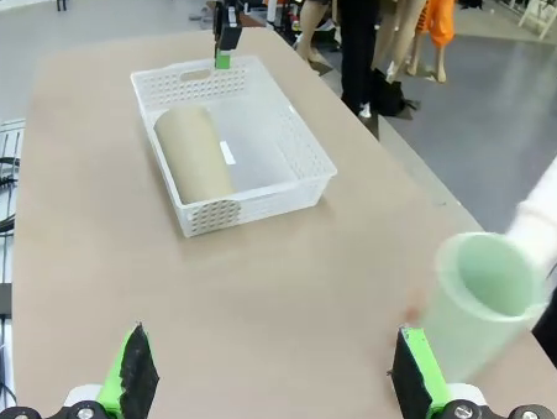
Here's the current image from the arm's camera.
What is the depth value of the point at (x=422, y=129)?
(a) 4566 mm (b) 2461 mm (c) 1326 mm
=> b
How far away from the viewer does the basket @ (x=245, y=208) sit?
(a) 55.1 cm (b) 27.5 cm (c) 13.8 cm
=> a
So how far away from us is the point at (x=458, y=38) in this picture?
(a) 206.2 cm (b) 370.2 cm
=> b
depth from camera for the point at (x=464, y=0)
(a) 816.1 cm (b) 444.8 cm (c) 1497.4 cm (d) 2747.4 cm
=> b
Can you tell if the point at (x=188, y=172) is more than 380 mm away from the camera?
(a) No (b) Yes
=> b
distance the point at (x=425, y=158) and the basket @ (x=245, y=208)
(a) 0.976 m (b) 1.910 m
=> b
